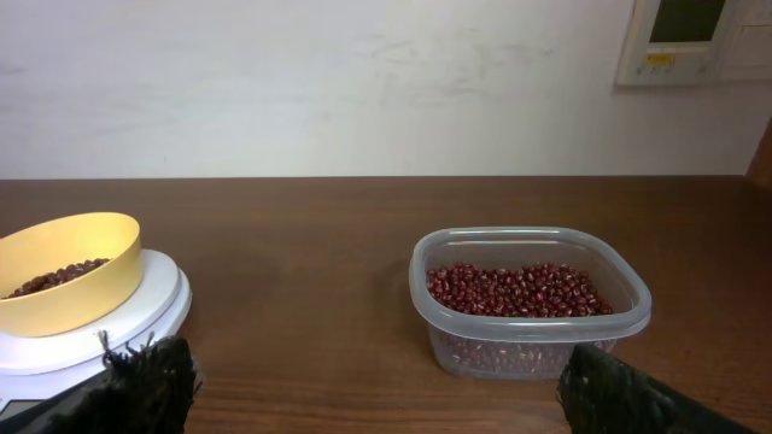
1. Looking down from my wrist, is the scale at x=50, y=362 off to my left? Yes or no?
Yes
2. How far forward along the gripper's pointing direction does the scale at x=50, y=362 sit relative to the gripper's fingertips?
About 13.0 cm
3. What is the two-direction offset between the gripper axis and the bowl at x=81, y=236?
27.4 cm to the left; 9.2 cm down
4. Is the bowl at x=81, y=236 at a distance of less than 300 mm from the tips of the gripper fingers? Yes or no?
No
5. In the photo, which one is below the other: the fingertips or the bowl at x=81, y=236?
The fingertips
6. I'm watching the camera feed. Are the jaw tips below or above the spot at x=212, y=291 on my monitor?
Below
